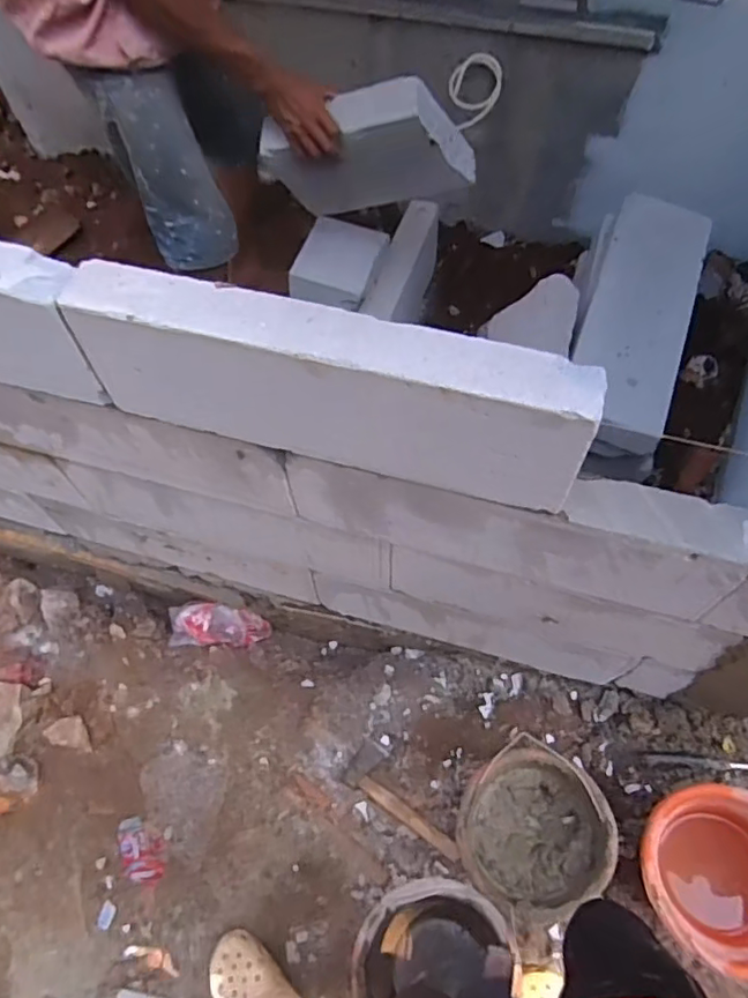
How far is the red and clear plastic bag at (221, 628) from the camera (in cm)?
149.4
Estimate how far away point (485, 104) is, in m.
1.49
